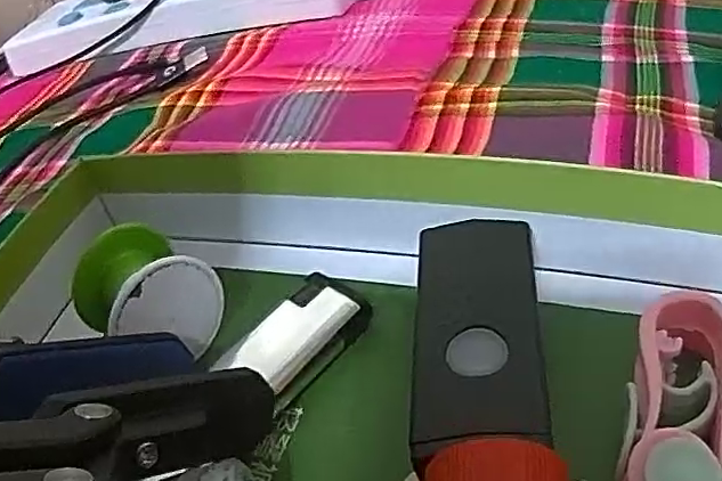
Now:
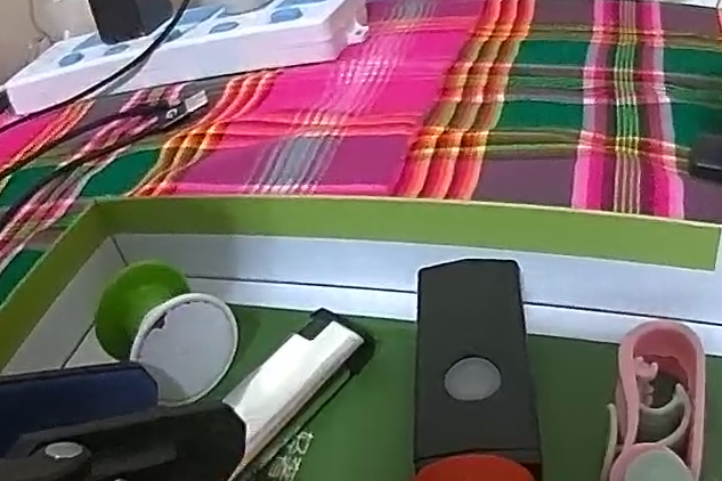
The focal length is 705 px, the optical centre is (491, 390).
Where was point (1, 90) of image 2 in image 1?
[0, 52]
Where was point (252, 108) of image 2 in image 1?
[254, 65]
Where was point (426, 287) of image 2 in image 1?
[429, 250]
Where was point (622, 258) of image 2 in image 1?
[644, 221]
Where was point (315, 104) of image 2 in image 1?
[319, 59]
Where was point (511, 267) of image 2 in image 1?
[523, 229]
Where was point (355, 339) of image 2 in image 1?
[350, 305]
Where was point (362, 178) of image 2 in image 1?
[366, 134]
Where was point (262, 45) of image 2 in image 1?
[266, 0]
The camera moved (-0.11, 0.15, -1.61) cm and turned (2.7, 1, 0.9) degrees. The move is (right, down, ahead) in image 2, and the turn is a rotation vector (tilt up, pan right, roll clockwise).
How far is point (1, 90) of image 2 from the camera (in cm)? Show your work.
In image 1: (0, 52)
Lens distortion: too large to triangulate
Depth ≈ 41.1 cm
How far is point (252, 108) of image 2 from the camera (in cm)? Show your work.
In image 1: (254, 65)
Lens distortion: too large to triangulate
Depth ≈ 32.1 cm
